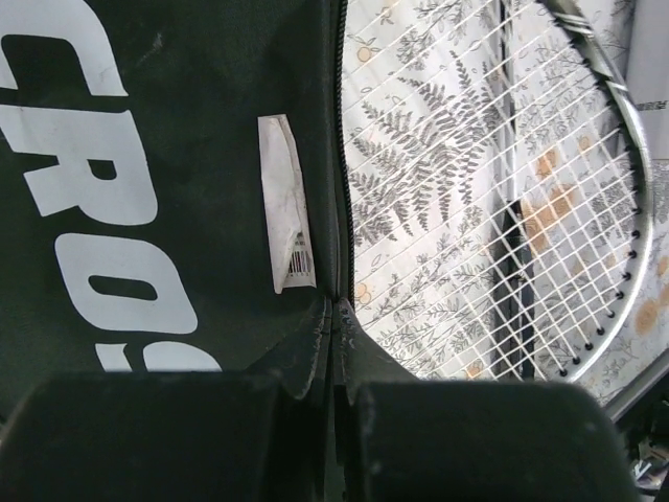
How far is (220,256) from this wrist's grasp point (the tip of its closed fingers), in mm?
74

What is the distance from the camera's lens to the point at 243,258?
0.640 ft

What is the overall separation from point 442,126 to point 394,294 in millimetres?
114

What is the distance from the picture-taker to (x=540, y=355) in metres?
0.358

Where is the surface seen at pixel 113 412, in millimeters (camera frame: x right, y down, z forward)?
(-18, 13, 32)

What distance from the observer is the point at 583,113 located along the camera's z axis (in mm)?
319

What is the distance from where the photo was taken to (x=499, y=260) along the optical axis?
309 mm

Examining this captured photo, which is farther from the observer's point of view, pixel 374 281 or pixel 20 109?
pixel 374 281

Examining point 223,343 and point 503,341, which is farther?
point 503,341

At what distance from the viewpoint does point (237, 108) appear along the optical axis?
177 mm

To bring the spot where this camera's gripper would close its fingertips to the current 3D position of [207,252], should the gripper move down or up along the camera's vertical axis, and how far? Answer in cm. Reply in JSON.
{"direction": "up", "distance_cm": 2.0}

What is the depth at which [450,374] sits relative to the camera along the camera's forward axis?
312 mm

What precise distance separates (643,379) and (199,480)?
0.557 metres

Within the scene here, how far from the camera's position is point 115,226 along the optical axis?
19.2 centimetres

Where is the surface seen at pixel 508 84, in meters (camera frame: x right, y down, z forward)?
(0.119, -0.118, 0.280)

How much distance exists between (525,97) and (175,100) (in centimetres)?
23.8

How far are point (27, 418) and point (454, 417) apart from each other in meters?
0.034

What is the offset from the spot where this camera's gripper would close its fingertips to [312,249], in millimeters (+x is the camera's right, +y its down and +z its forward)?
(-9, -22, 31)

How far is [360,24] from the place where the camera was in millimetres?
225

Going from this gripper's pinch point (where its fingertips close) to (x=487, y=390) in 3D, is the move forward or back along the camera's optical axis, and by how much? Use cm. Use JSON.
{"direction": "back", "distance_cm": 11.5}

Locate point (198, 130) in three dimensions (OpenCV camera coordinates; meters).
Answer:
(-0.061, -0.056, 0.181)

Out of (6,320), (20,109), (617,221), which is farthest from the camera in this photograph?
(617,221)

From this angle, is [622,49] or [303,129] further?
[622,49]

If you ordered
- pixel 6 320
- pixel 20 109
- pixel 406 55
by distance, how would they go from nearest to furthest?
pixel 20 109
pixel 6 320
pixel 406 55

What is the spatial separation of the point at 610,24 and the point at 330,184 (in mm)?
297

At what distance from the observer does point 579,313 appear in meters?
0.370

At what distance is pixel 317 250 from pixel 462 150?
149 mm
